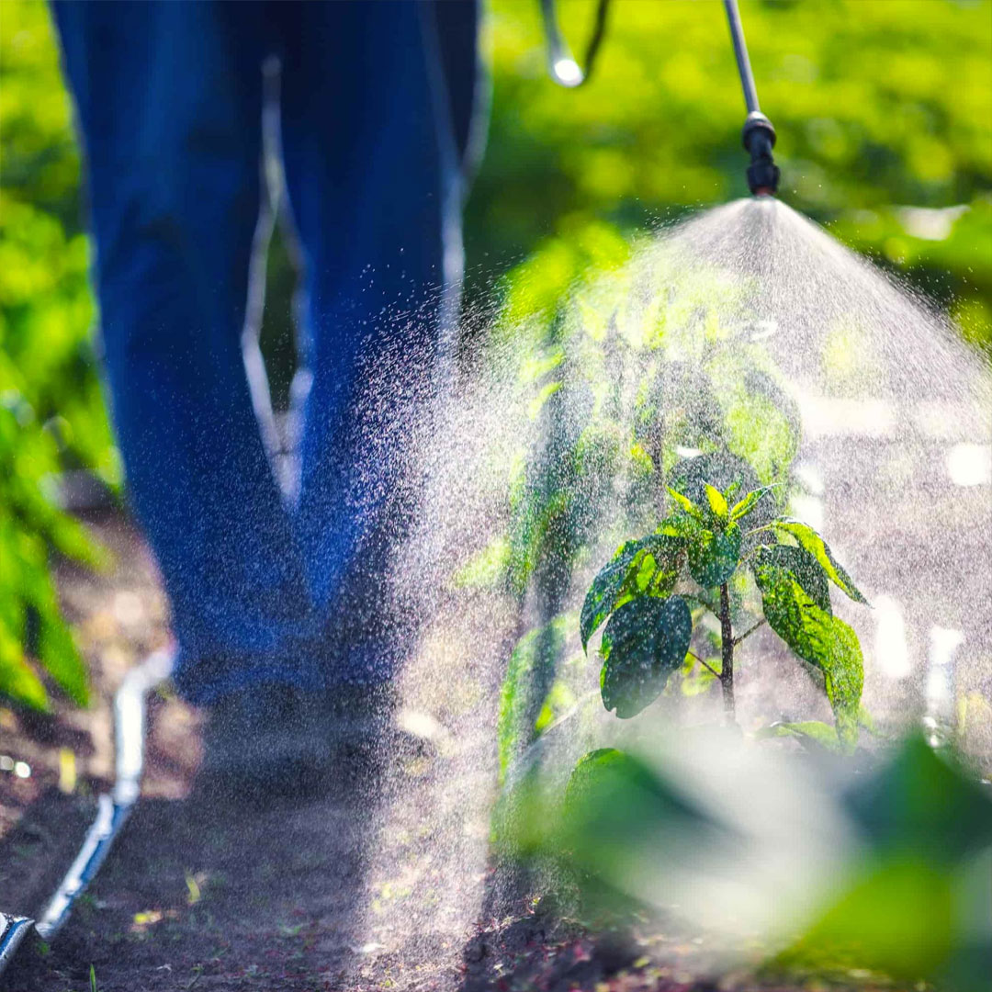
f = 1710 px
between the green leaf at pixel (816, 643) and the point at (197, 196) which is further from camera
The point at (197, 196).
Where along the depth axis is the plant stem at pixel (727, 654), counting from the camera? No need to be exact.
1.00 m.
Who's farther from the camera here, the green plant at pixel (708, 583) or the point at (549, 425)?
The point at (549, 425).
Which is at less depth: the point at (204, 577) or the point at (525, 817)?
The point at (525, 817).
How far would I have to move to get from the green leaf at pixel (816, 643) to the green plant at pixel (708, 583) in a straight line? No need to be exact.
0.07 m.
